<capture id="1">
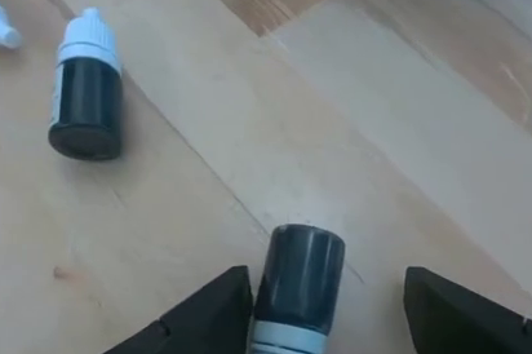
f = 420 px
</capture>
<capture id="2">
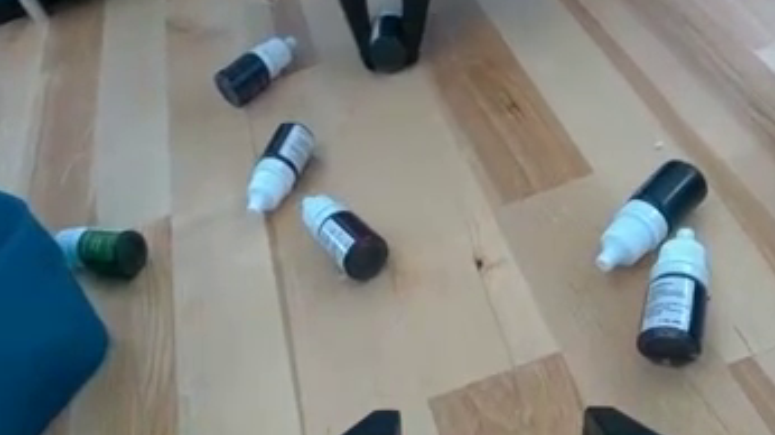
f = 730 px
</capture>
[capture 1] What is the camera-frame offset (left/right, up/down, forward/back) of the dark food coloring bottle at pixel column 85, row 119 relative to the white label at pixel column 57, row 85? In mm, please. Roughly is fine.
right 10, down 10, back 5
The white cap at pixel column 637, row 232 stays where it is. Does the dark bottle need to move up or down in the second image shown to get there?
up
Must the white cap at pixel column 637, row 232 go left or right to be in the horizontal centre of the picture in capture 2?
left
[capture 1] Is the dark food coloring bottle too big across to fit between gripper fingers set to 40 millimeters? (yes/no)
no
